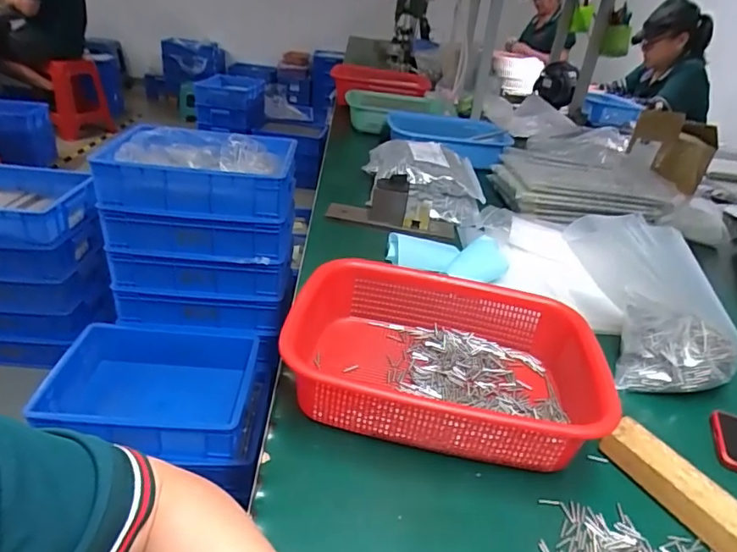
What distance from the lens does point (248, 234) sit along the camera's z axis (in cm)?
111.9

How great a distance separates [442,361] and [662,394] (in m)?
0.242

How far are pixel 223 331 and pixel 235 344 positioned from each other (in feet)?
0.145

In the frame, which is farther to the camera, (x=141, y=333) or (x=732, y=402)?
(x=141, y=333)

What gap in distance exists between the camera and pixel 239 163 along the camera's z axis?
3.862 feet

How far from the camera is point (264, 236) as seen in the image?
44.25 inches

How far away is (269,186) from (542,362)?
2.384 ft

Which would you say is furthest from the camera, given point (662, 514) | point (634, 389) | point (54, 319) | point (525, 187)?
point (54, 319)

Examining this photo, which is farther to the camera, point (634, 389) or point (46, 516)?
point (634, 389)

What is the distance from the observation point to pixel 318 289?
1.731 feet

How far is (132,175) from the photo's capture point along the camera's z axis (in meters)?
1.046

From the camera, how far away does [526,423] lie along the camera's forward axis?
0.382 m

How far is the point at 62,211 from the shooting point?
1.321 m

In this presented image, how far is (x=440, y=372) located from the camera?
0.511 meters

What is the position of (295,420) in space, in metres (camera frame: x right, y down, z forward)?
(-0.065, 0.128, 0.445)

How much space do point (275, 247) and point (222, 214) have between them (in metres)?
0.137

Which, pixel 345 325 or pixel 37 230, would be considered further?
pixel 37 230

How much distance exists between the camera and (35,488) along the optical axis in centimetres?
24.1

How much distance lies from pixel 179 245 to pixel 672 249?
0.960 meters

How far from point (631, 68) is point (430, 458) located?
6.424 feet

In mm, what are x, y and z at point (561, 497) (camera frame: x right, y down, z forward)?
(158, 182, 411)

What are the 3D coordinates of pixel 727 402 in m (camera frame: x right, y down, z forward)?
(0.407, 0.144, 0.569)

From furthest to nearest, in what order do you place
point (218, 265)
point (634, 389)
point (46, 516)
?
point (218, 265)
point (634, 389)
point (46, 516)
